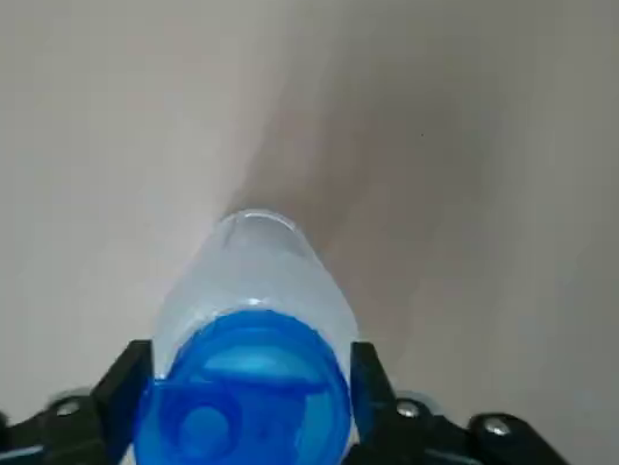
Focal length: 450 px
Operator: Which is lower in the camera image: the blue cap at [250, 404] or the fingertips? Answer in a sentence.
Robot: The blue cap at [250, 404] is lower in the camera image.
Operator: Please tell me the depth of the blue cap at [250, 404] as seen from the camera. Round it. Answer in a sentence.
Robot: Along the camera's viewing axis, the blue cap at [250, 404] is 0.13 metres out.
